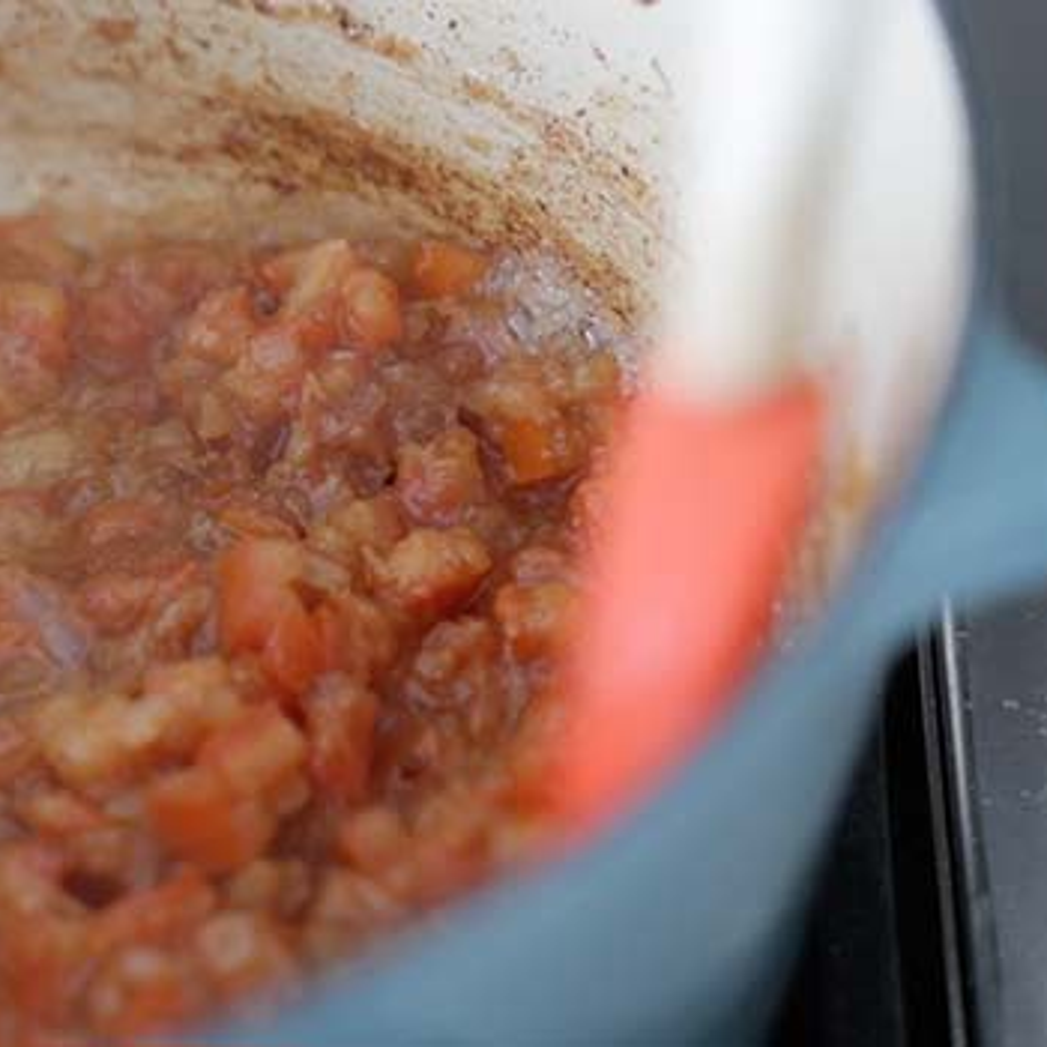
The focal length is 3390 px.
| range to the diced tomato at <133, 725> | 13 in |
